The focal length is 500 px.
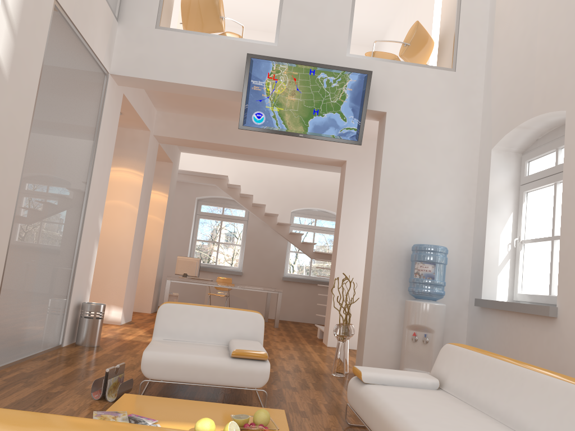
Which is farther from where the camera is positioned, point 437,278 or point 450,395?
point 437,278

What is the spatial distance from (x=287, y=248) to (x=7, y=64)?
30.0 feet

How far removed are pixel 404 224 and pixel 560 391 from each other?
3.37 m

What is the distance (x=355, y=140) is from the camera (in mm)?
5581

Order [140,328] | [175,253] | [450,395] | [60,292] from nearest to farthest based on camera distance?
1. [450,395]
2. [60,292]
3. [140,328]
4. [175,253]

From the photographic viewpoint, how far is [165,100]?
745 centimetres

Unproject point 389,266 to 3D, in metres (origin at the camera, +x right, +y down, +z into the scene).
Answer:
(1.13, 0.57, 5.51)

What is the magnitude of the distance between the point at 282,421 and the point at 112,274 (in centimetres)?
530

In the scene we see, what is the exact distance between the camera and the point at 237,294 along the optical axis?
1166 centimetres

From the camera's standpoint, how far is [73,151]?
4851 mm

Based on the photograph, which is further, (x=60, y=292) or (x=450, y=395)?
(x=60, y=292)

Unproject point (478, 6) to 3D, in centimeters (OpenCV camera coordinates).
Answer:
(229, -250, 596)

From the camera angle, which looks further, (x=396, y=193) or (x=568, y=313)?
(x=396, y=193)

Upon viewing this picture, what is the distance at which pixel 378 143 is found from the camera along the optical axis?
5.95 m

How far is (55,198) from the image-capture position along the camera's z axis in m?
4.56

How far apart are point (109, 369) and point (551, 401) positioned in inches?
106

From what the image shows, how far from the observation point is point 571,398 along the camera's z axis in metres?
2.19

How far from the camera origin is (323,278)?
39.9ft

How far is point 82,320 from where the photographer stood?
17.6ft

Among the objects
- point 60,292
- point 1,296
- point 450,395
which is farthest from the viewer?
point 60,292

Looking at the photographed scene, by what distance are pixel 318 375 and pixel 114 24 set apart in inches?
174

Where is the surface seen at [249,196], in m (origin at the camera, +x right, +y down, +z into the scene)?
(-0.83, -0.43, 10.93)

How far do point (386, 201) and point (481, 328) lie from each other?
1661 millimetres
